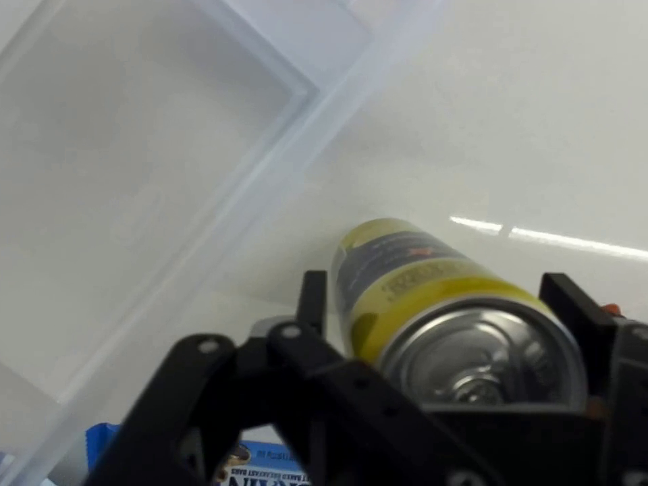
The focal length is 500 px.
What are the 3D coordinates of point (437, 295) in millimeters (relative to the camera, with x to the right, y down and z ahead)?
(27, 13, 119)

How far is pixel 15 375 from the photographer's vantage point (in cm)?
26.1

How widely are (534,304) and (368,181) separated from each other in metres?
0.146

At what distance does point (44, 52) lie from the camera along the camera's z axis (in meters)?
0.236

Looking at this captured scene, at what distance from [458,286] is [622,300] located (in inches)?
7.72

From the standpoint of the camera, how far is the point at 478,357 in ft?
0.378

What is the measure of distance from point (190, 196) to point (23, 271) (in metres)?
0.091

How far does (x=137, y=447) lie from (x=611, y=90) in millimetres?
266

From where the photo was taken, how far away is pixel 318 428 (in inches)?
3.95

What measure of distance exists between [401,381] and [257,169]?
0.516 feet

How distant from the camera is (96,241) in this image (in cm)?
25.1

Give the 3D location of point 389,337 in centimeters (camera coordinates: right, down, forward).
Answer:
(1.6, 2.3, 11.7)

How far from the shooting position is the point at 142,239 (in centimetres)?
25.1

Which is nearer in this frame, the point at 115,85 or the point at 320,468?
the point at 320,468

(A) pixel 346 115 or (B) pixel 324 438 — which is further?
(A) pixel 346 115

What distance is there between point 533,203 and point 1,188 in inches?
10.47

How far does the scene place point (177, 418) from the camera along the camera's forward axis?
0.090 metres

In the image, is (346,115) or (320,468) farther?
(346,115)

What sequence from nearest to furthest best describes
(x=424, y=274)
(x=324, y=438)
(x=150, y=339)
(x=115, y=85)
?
(x=324, y=438)
(x=424, y=274)
(x=115, y=85)
(x=150, y=339)

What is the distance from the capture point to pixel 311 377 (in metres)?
0.097

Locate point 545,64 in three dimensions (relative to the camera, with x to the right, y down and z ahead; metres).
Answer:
(0.111, -0.089, 0.244)

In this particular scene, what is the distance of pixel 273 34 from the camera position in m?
0.238

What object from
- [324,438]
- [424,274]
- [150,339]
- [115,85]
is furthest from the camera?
[150,339]
